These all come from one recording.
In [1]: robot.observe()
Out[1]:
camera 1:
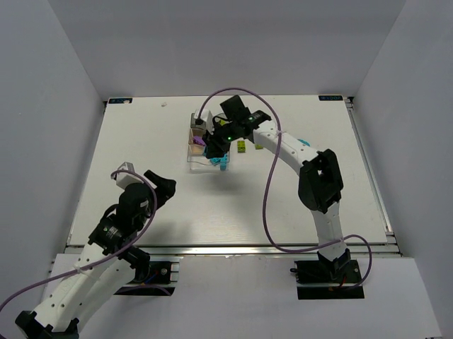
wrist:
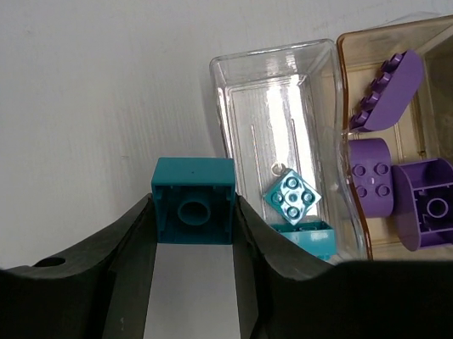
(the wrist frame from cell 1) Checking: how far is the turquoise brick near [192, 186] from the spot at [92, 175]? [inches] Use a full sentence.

A straight line from the turquoise brick near [192, 186] to the spot at [92, 175] would be 7.3 inches long.

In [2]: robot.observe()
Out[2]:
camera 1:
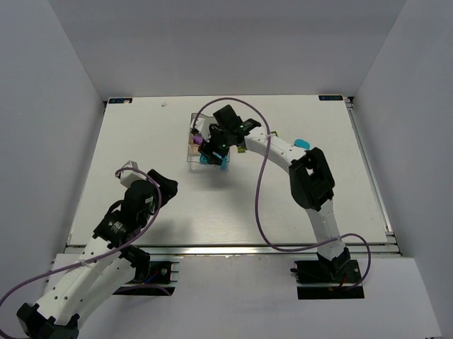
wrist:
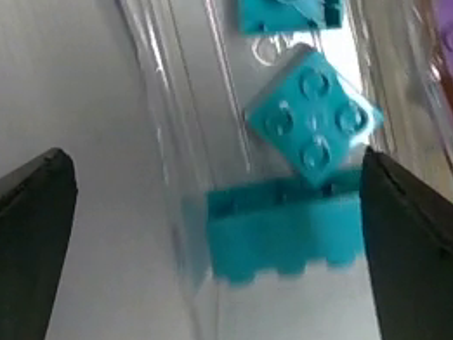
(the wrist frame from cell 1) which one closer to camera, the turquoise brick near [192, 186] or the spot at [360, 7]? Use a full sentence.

From the camera's viewpoint, the closer of the turquoise brick near [192, 186] and the spot at [360, 7] is the turquoise brick near [192, 186].

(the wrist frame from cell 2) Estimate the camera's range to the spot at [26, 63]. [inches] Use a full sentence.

The distance between the camera and the spot at [26, 63] comes out to 9.0 inches.

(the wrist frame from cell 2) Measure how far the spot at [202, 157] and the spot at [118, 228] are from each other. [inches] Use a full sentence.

Going straight from the spot at [202, 157] to the spot at [118, 228] covers 1.5 inches.

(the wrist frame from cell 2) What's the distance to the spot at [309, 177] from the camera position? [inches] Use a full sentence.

In camera coordinates, the spot at [309, 177] has a depth of 8.5 inches.

